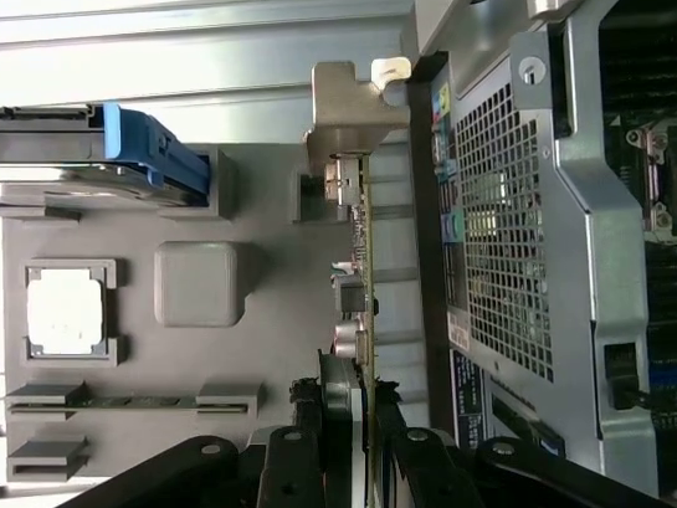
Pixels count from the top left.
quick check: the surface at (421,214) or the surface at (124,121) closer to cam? the surface at (124,121)
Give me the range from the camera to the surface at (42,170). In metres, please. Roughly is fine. about 0.15 m
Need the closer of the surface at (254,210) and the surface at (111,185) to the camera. the surface at (111,185)
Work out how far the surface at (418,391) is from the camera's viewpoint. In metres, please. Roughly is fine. about 0.31 m
